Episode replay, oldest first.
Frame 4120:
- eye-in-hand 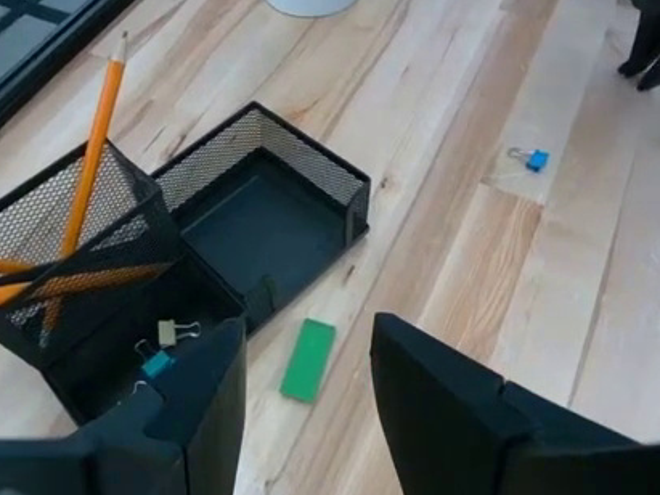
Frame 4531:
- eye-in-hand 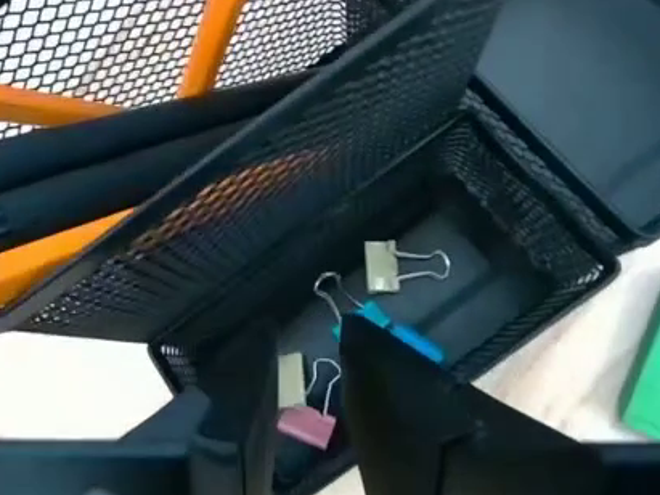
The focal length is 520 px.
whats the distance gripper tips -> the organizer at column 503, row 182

7 centimetres from the fingertips.

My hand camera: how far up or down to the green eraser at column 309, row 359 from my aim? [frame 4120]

You need 10 centimetres down.

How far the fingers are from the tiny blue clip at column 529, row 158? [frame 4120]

I estimate 32 centimetres.

